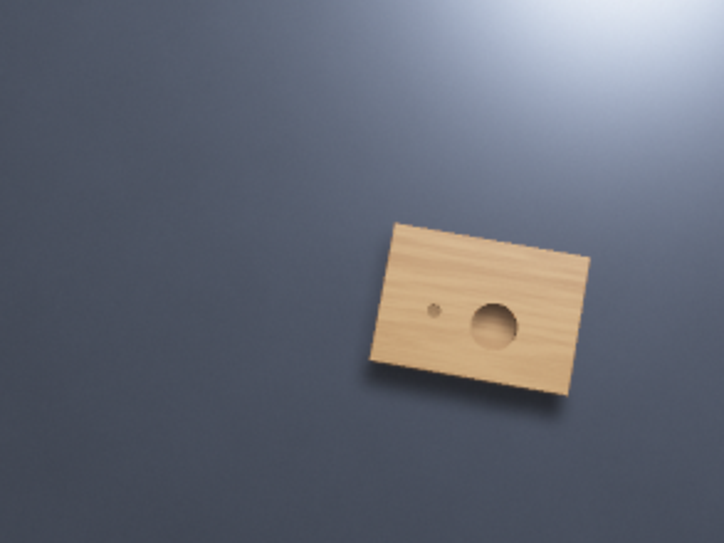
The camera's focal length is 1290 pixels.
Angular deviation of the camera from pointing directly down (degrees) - 6°
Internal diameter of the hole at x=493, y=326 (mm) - 28 mm
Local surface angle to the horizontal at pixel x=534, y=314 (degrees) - 0°
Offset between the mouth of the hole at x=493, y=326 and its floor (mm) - 13 mm
